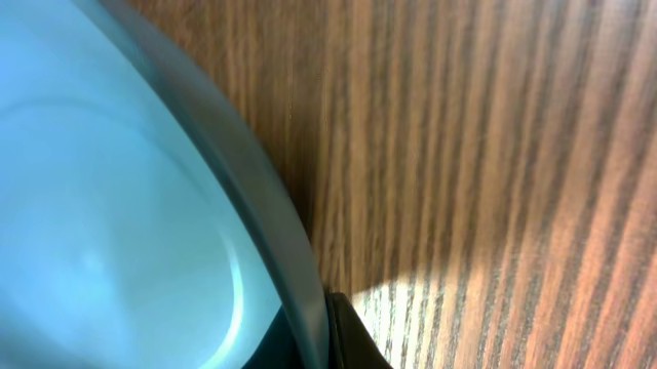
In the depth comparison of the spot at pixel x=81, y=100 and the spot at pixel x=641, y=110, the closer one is the spot at pixel x=641, y=110.
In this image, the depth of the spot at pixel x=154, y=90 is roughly 8.7 cm.
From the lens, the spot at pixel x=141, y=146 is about 9.1 cm away.
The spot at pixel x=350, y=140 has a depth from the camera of 8.7 cm.
